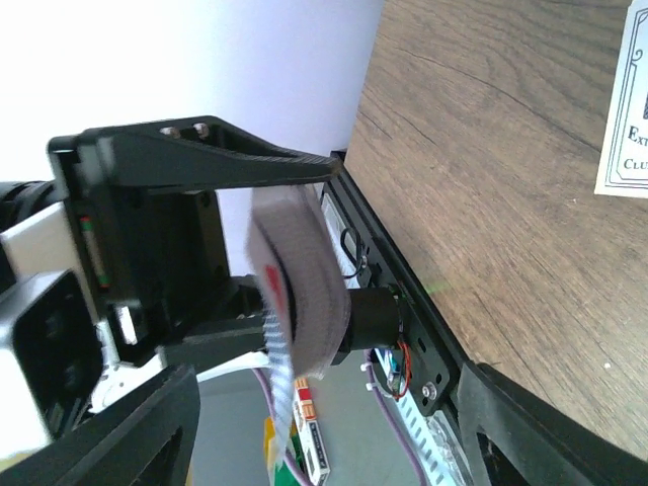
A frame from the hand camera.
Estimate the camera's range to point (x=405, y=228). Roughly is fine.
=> 42 cm.
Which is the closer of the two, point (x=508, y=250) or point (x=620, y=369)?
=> Point (x=620, y=369).
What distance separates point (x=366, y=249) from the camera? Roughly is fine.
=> 49 cm.
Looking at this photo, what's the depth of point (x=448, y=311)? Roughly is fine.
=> 35 cm.
